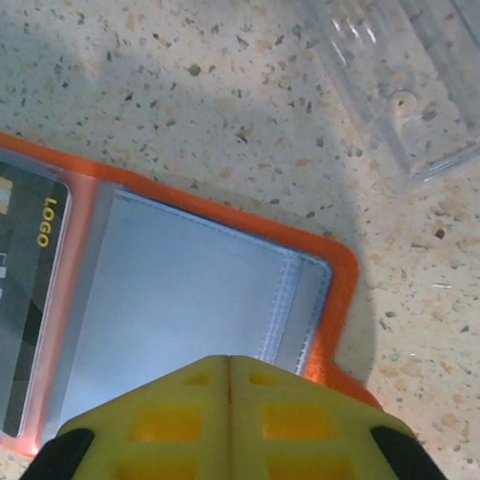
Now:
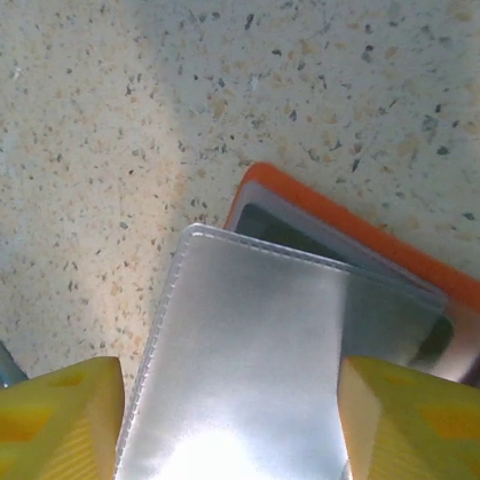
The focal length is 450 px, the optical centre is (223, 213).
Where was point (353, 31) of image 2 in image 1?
[17, 14]
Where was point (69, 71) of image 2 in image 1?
out of view
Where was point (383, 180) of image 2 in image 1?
[37, 109]
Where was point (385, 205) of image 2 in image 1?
[40, 126]
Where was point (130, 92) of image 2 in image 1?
out of view
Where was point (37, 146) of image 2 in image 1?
out of view
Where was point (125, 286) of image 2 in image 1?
out of view
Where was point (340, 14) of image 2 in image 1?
[11, 4]
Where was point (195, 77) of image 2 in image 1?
out of view
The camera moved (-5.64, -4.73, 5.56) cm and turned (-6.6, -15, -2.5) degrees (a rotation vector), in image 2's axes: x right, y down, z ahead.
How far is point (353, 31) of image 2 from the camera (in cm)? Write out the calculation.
Match in image 1: (17, 14)
Lens distortion: small
With the camera's turn undone = (17, 14) rotated by (6.6, 15, 2.5) degrees = (149, -39)
Shift in x = 149 - 353 = -204 px
Pixels from centre = 149 - 223 = -74 px
Depth = (focal length * move right - pixels from centre * move ahead) / shift = (450 * (-5.64) - (-74) * 5.56) / (-204) = (-2538 - (-411.44)) / (-204) = -2126.56 / (-204) = 10.4 cm
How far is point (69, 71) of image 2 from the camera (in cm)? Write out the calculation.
Match in image 1: out of view, so can't triangulate
Estimated depth: about 17.4 cm
